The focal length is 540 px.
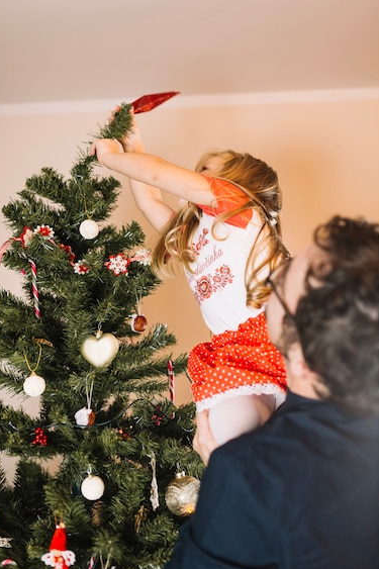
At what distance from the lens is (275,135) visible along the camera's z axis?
2185mm

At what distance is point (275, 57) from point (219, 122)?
1.18 ft

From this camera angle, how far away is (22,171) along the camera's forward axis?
2.17 meters

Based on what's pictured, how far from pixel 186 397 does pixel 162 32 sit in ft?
4.24

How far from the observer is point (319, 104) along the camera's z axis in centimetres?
220

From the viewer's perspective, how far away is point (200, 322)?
2.13 m

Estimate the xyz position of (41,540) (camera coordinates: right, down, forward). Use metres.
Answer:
(-0.28, 0.48, 1.01)

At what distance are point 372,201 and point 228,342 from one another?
1267 millimetres

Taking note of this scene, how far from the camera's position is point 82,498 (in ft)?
3.77

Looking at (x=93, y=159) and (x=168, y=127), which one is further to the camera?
(x=168, y=127)

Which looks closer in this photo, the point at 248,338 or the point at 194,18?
the point at 248,338

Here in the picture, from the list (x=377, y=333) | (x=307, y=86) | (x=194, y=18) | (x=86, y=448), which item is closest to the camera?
(x=377, y=333)

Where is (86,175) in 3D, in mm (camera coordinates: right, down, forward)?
(-230, -244, 1212)

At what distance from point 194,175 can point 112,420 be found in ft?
1.87

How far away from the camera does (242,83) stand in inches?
82.8

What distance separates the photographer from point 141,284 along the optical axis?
1.19 m

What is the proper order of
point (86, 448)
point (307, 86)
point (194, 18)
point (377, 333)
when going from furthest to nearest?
point (307, 86) > point (194, 18) > point (86, 448) > point (377, 333)

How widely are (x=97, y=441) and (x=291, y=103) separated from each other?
162cm

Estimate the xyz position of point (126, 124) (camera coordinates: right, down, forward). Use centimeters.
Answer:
(-14, -37, 125)

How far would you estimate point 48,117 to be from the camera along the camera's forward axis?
7.19 ft

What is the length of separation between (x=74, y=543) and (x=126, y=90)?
64.3 inches

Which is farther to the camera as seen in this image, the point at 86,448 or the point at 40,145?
the point at 40,145

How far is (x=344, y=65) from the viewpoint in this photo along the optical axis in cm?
200
